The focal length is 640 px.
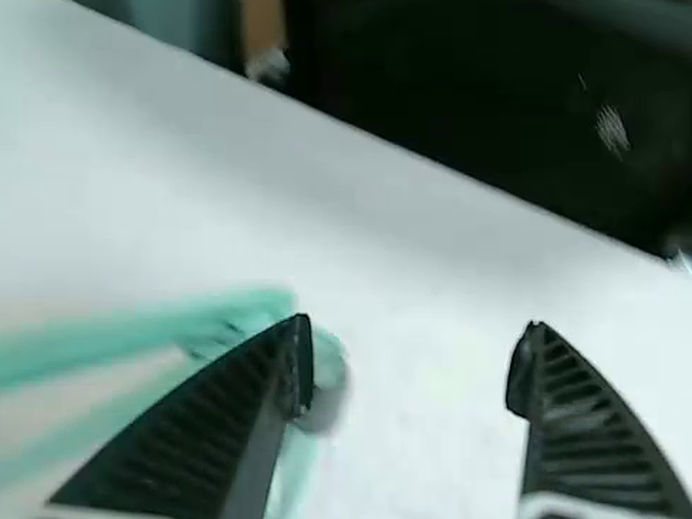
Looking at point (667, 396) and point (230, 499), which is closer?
point (230, 499)

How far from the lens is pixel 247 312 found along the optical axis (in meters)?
0.377

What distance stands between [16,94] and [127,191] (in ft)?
0.394

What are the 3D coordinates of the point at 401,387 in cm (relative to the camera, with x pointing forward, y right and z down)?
(37.0, 3.2, 7.3)

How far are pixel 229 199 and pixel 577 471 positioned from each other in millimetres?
361

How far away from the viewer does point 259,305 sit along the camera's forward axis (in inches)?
15.00

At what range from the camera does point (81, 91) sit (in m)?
0.463

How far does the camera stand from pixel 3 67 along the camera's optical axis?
1.524ft

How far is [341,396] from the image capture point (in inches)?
14.22

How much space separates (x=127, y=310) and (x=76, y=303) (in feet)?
0.093

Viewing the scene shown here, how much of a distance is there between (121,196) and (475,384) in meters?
0.251

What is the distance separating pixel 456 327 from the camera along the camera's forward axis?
39.9cm

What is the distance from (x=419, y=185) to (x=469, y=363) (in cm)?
14.0

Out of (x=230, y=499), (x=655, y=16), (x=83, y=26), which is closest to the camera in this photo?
(x=230, y=499)

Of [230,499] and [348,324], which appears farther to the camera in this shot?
[348,324]

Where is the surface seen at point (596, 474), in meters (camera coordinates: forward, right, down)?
(0.088, 0.034, 0.029)

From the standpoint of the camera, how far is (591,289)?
1.419ft

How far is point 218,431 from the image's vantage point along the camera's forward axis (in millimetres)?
100

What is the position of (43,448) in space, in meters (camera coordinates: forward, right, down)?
(0.318, -0.147, 0.091)

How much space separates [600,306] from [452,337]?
0.109 meters

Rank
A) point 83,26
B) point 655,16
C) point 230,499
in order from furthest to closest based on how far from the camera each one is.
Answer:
point 83,26 → point 655,16 → point 230,499

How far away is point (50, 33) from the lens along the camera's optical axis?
49.4 cm

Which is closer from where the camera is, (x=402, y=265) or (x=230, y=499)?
(x=230, y=499)
